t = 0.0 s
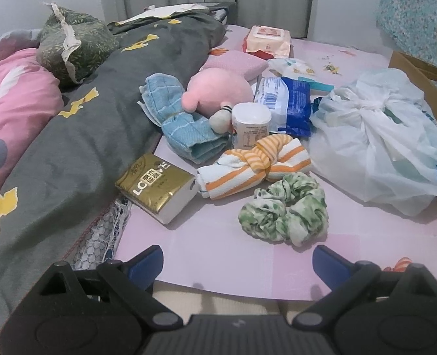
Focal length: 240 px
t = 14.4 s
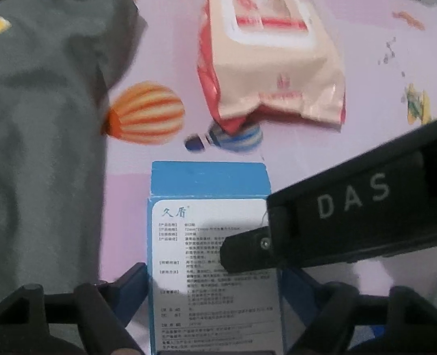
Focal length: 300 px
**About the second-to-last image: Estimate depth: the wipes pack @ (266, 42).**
509mm

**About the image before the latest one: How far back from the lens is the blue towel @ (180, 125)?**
288mm

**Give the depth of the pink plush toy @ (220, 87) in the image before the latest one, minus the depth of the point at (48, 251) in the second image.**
160mm

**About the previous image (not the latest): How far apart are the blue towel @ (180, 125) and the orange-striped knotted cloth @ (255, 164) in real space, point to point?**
103mm

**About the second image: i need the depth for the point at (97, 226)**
183mm

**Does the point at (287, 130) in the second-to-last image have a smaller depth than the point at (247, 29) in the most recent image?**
No

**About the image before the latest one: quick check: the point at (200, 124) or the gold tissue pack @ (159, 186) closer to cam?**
The gold tissue pack @ (159, 186)

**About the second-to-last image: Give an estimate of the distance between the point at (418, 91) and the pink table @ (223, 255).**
360mm

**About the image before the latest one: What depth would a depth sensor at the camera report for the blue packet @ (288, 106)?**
323mm

